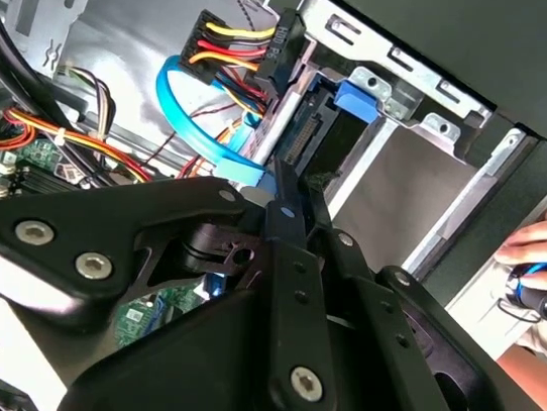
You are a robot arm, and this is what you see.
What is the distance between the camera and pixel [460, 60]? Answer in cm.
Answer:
13.7
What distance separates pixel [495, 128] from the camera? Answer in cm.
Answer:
15.3
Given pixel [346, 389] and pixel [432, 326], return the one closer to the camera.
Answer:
pixel [346, 389]
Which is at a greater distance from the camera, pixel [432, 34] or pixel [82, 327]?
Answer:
pixel [432, 34]
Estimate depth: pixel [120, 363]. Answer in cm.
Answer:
6.0
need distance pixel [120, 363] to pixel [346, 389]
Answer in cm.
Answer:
4.2
